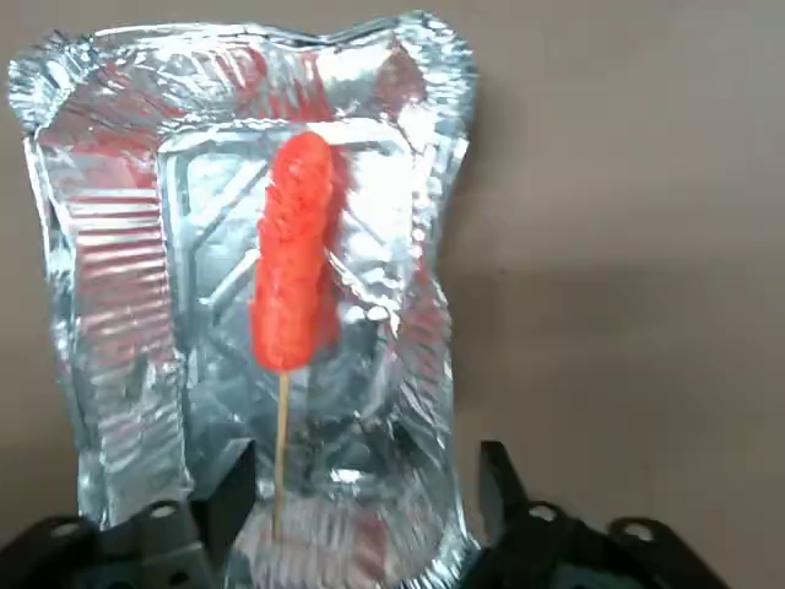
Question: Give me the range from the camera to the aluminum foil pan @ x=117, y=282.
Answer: 19.0 cm

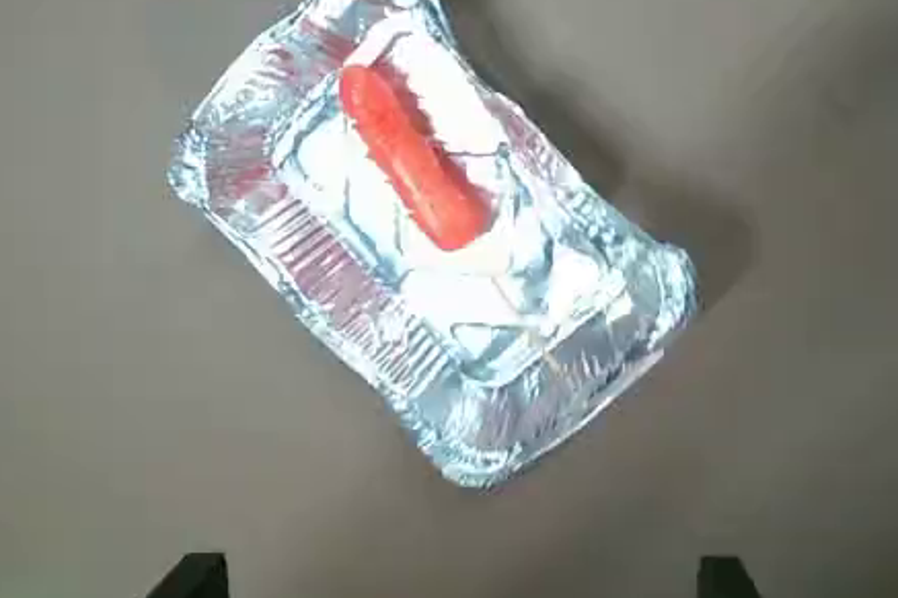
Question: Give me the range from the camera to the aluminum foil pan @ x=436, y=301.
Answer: 41.1 cm

